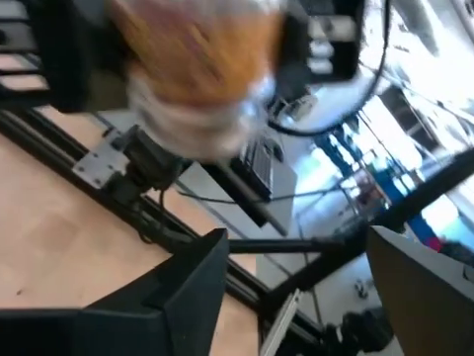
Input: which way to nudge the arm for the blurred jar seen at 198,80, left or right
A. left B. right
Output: A
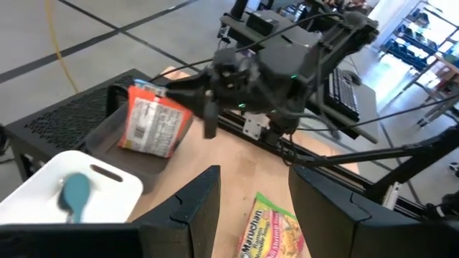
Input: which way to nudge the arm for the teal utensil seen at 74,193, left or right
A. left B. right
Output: A
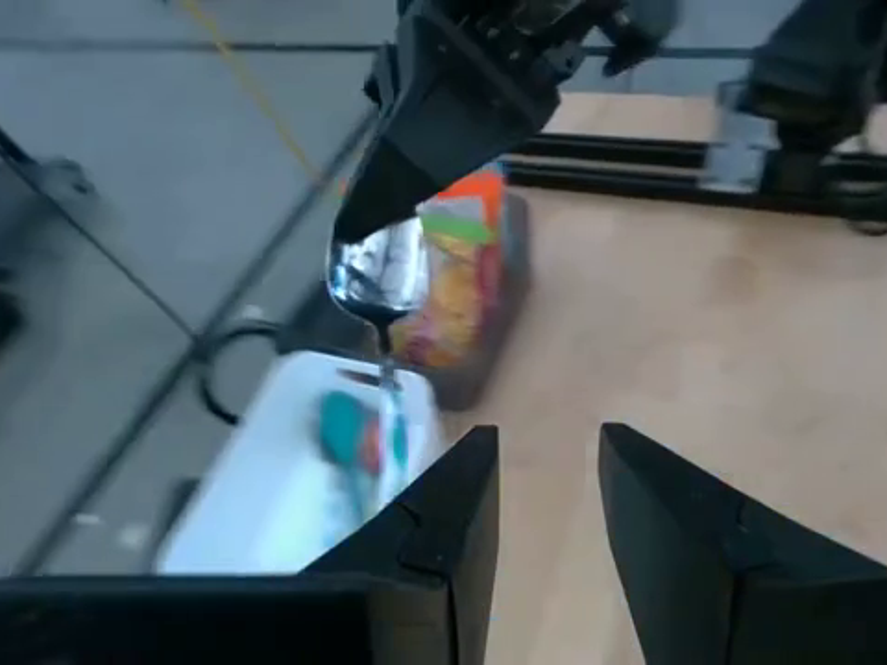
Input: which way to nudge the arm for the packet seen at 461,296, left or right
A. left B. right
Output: A
